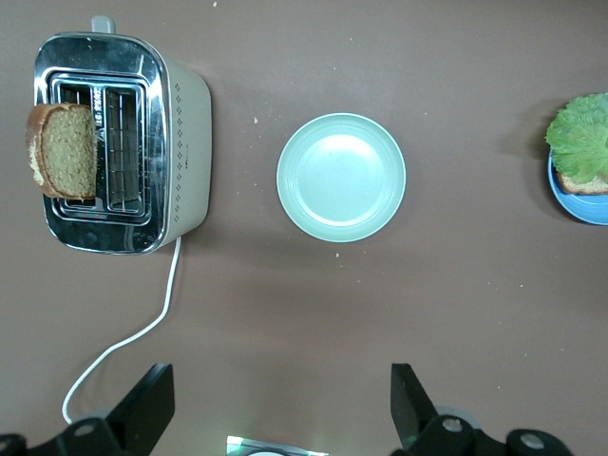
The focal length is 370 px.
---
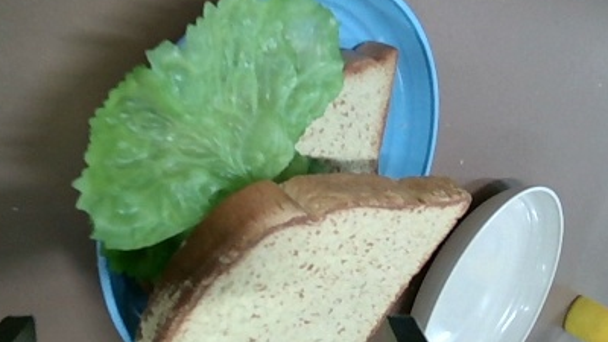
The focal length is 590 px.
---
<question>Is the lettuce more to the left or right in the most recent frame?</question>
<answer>left</answer>
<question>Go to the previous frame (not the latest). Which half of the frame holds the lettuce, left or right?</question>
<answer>right</answer>
